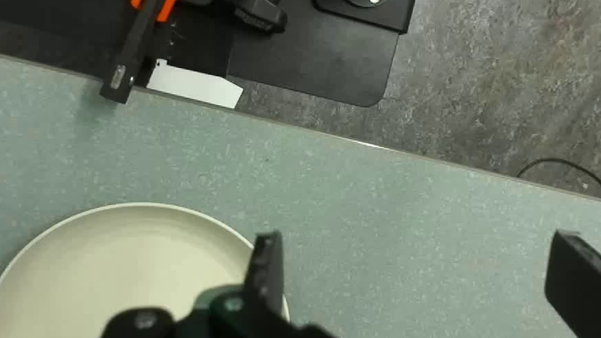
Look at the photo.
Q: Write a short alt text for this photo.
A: Wrist-camera view of a cream dish on a speckled table
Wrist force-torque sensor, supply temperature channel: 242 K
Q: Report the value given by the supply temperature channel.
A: The supply temperature channel reads 242 K.
Q: Where along the depth axis is the plate near (108, 263), counting from the camera?
A: 0.445 m
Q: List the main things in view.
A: Speckled tabletop, round cream dish, black gripper parts, black equipment, grey floor, dark cable
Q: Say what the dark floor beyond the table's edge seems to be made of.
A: It looks like mottled grey vinyl or stone-like flooring.
